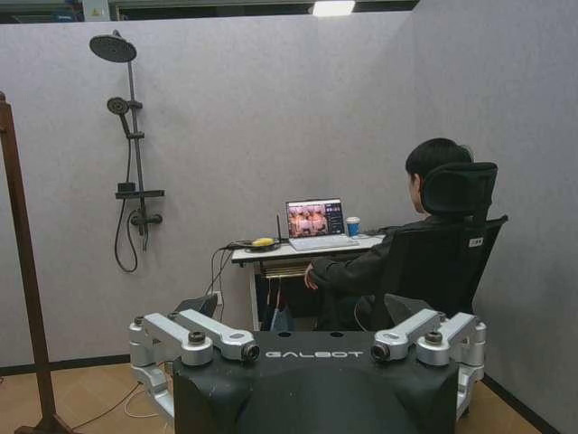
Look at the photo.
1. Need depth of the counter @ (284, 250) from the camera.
5.4 feet.
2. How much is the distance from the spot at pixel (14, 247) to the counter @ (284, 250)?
5.2 feet.
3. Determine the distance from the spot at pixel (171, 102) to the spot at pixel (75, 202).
2.7 feet.
